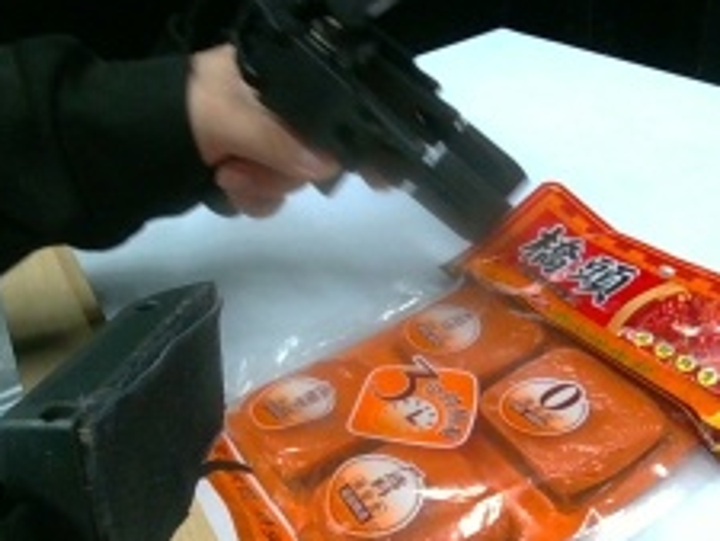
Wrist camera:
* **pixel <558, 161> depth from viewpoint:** 49.2 centimetres
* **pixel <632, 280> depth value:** 34.4 centimetres
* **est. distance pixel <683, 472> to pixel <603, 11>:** 152.9 centimetres
